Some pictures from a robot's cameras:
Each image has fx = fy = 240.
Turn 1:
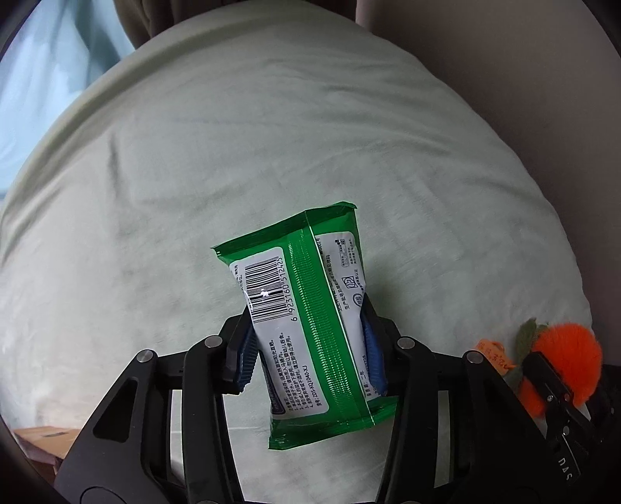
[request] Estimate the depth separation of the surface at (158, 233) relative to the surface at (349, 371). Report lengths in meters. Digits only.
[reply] 0.088
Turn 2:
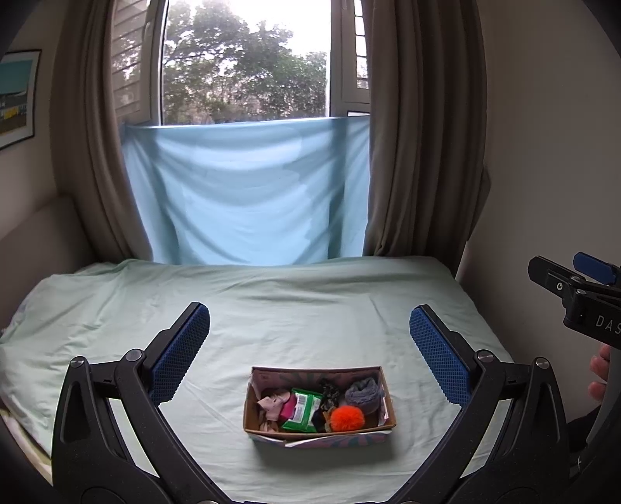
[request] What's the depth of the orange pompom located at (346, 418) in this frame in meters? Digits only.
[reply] 0.390
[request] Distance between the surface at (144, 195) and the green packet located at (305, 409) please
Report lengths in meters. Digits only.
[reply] 1.235
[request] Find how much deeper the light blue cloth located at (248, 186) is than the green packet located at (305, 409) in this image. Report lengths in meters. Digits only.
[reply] 0.645
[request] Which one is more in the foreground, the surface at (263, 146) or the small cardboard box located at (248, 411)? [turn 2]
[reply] small cardboard box located at (248, 411)
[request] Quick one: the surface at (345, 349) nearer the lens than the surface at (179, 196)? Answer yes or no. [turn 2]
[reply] Yes
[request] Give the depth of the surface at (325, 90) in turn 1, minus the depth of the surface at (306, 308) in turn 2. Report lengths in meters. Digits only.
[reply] -0.605
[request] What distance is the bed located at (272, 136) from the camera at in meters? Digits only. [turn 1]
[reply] 0.192
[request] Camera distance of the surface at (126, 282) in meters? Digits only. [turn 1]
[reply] 0.158
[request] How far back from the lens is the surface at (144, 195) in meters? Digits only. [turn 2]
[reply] 1.043
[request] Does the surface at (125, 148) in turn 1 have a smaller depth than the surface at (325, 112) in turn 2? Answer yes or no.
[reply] Yes
